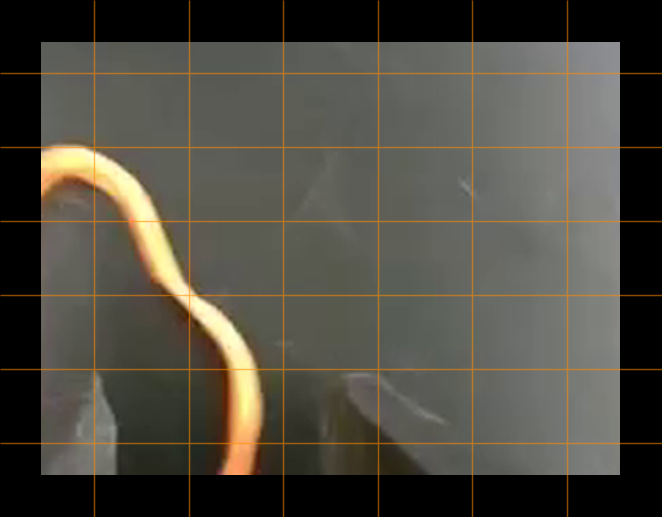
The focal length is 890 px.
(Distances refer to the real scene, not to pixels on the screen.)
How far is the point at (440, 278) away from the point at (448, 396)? About 0.7 inches apart.
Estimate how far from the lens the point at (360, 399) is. Roughly 3.9 inches.
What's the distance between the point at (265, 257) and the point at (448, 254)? My estimate is 1.1 inches.
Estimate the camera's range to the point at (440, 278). It's 5.3 inches away.
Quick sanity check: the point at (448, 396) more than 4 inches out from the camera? yes
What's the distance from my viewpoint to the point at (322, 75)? Depth: 5.4 inches.
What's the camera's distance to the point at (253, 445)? Maybe 4.8 inches.
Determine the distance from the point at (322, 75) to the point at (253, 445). That's roughly 2.2 inches.
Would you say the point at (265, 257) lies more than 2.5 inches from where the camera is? yes
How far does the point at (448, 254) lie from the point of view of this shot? It's 5.4 inches away.
